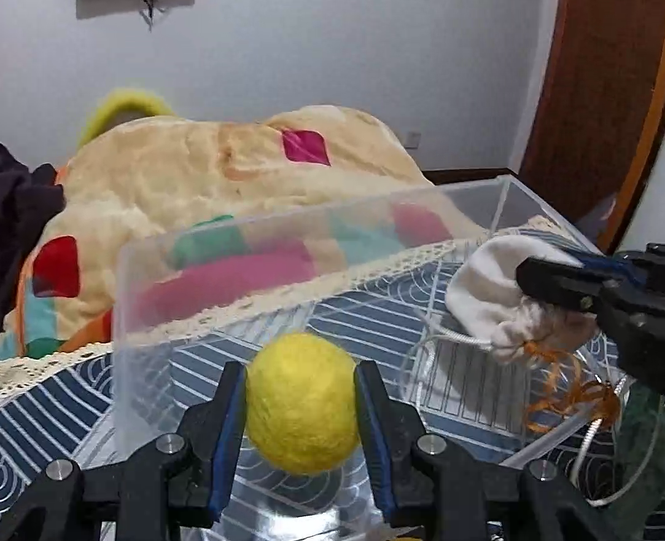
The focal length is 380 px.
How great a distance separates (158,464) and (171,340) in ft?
0.528

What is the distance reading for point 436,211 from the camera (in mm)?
240

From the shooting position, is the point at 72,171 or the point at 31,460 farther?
the point at 72,171

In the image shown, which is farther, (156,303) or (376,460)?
(156,303)

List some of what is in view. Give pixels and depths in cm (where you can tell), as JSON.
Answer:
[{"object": "orange ribbon", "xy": [573, 398]}, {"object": "pouch", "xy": [487, 286], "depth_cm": 18.1}, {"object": "clear plastic box", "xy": [241, 243]}, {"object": "blue patterned bedspread", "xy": [45, 422], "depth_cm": 16.3}, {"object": "wooden door", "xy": [603, 34]}, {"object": "cream blanket", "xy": [210, 169], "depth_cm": 56.6}]

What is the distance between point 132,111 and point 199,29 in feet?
1.235

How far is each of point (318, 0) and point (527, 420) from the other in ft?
4.893

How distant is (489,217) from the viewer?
0.265 meters

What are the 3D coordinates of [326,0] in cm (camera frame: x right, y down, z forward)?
(-0.2, -103.4, 118.0)

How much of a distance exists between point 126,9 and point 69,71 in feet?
0.949

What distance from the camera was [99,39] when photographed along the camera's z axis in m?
0.914

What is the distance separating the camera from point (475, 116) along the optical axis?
6.097 feet

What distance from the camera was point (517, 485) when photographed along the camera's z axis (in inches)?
2.63

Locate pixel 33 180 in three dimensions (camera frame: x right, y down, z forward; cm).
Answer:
(-50.3, -15.9, 48.0)

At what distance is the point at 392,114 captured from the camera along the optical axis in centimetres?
164.7

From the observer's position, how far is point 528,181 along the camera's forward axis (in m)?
2.129

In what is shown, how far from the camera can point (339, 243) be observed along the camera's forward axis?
23.1 cm
